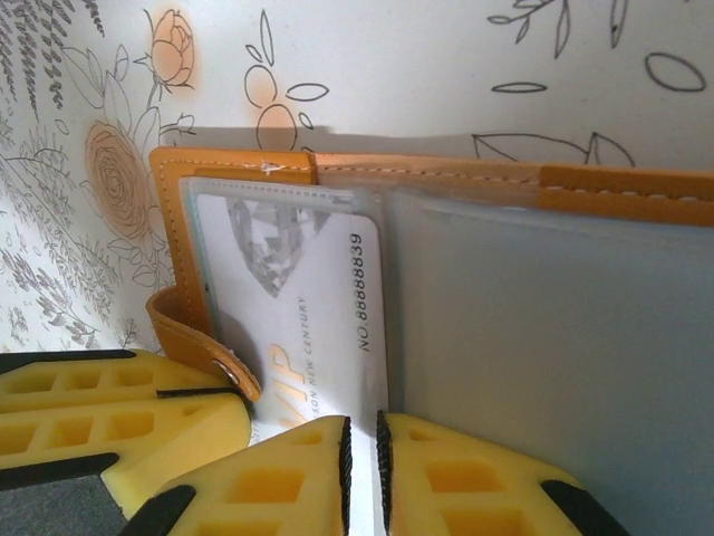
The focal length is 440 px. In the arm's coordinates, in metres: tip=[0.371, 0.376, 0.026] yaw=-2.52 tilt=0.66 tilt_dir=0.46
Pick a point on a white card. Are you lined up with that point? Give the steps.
White card: pixel (312, 302)
Where the gripper would land if lowered vertically: (374, 425)
Gap right in the image ≈ -0.015 m
Gap up in the image ≈ 0.027 m
Image right, in the arm's axes = (cos(yaw), sin(yaw)) = (cos(-2.52), sin(-2.52)) = (-0.813, -0.582)
Image up, in the arm's axes = (-sin(yaw), cos(yaw)) = (0.582, -0.813)
Move = gap right · image right + gap up · image up = -0.015 · (-0.813, -0.582) + 0.027 · (0.582, -0.813) = (0.028, -0.013) m
New position = tip + move = (0.371, 0.376) + (0.028, -0.013) = (0.399, 0.363) m
Length of the move = √(0.028² + (-0.013)²) = 0.031 m
Lined up (within 0.02 m)? 0.031 ≥ 0.02, so no
